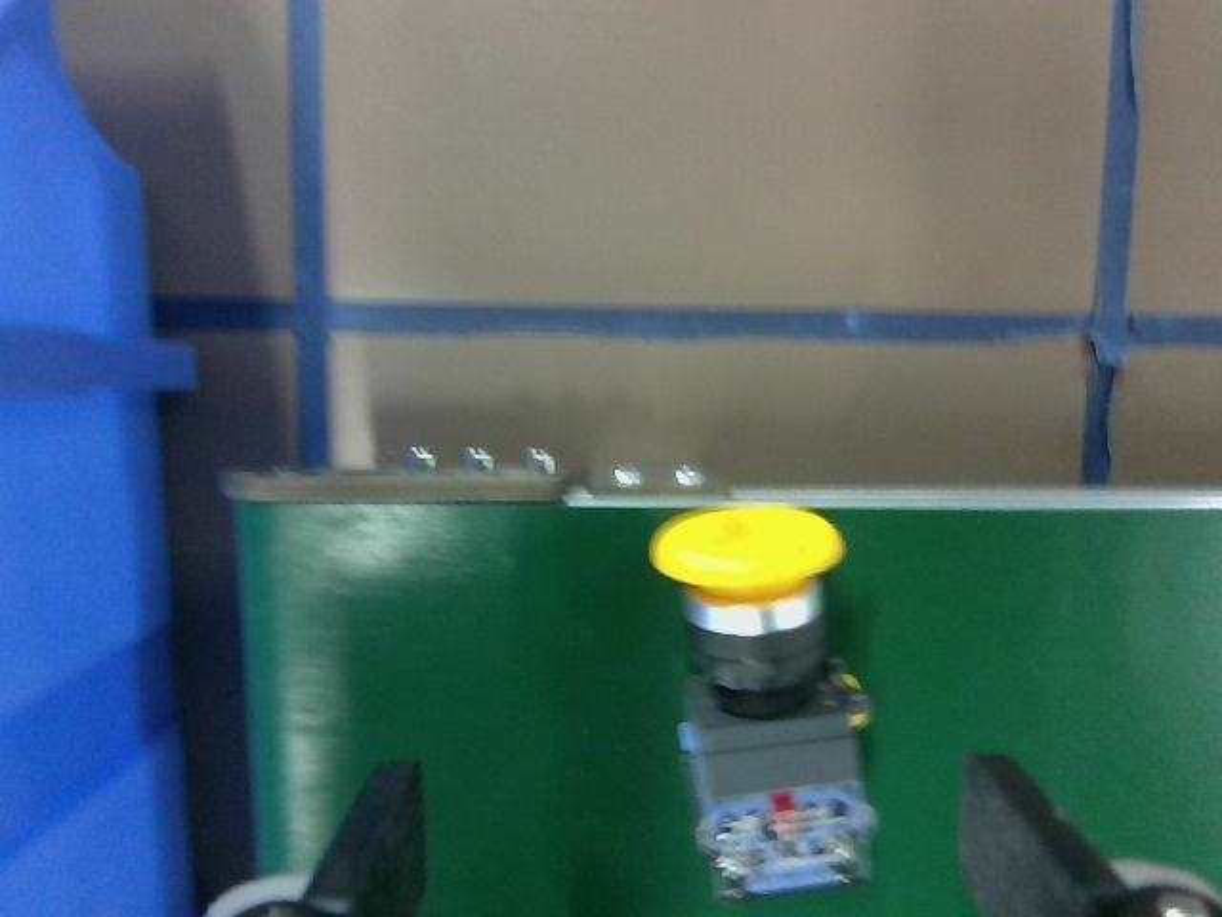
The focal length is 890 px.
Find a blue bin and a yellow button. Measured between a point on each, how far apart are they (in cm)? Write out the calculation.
Blue bin: pixel (90, 759), depth ≈ 22.6 cm
Yellow button: pixel (736, 553), depth ≈ 19.7 cm
Offset in the image plane ≈ 17.1 cm
Depth offset = 22.6 − 19.7 = 2.9 cm
Distance = √(offset in the image plane² + depth offset²) = √(17.1² + 2.9²) = 17.3 cm
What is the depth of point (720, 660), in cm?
20.2
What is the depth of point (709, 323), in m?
0.274
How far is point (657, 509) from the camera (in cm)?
20.6
